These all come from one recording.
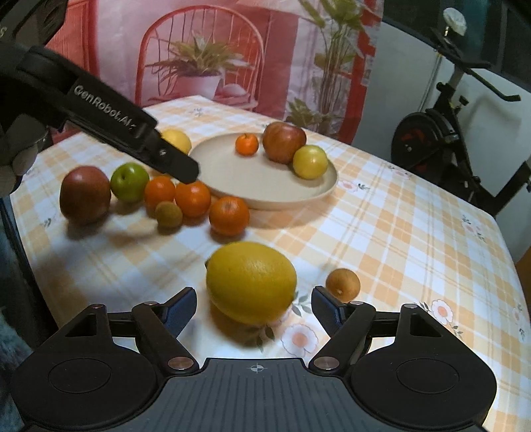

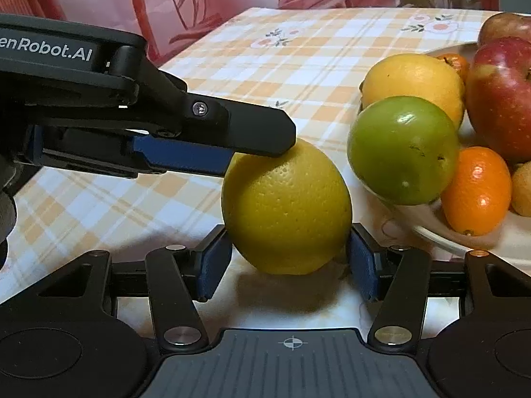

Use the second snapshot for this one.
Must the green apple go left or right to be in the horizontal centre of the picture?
left
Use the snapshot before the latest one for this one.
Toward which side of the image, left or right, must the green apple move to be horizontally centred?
right
